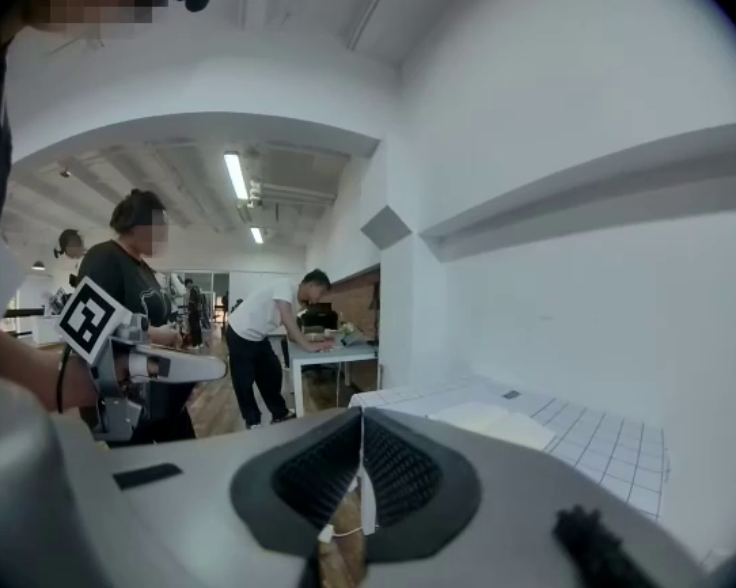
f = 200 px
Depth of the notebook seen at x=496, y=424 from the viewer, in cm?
43.4
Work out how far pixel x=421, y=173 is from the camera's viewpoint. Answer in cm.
106.5
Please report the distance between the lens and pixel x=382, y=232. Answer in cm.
127.9
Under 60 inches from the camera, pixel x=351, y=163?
no
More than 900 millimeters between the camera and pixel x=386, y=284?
yes
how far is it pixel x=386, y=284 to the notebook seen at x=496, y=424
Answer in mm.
1040
